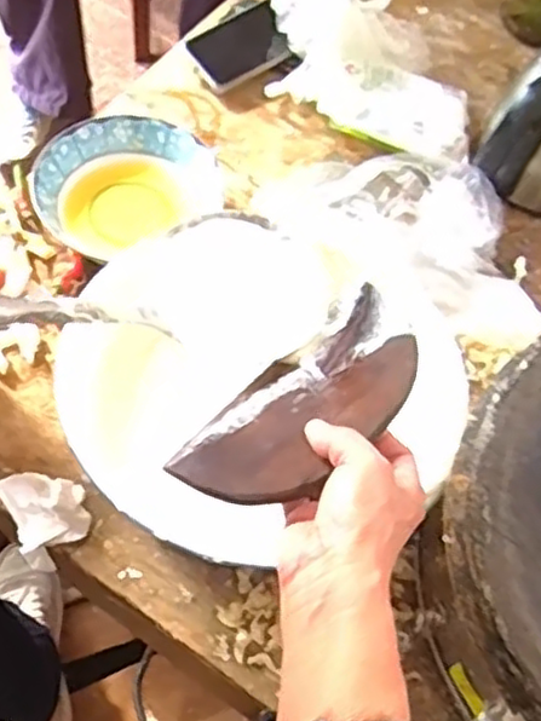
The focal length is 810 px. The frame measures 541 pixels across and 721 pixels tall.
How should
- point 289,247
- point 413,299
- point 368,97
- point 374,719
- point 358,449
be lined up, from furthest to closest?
point 368,97 → point 413,299 → point 289,247 → point 358,449 → point 374,719

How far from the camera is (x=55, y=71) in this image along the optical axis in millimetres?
1295

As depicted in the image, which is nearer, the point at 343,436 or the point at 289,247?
the point at 343,436

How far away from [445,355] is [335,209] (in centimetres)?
17.6

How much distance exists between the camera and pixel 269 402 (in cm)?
46.4

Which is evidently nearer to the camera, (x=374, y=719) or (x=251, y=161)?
(x=374, y=719)

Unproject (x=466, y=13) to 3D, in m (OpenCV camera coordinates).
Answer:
(0.224, -0.399, 1.001)

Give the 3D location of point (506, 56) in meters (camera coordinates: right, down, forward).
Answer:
(0.261, -0.338, 0.967)

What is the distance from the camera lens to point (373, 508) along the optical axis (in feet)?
1.256

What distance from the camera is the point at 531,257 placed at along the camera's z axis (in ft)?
2.591

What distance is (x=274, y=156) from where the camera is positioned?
33.57 inches

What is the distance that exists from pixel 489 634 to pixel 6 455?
0.383 m

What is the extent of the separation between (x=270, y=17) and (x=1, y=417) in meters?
0.542

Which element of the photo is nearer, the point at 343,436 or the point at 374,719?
the point at 374,719

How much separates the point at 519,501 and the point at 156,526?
0.228 m

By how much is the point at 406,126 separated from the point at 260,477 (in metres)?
0.519

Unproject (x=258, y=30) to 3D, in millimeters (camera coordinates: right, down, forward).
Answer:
(-15, -358, 920)

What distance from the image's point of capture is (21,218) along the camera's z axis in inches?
29.98

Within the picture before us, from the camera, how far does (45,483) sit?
1.965 ft

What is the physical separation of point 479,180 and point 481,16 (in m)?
0.322

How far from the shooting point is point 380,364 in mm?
481

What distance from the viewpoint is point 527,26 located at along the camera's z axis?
3.181 ft

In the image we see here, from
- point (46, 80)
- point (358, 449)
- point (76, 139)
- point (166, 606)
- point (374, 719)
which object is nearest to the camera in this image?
point (374, 719)
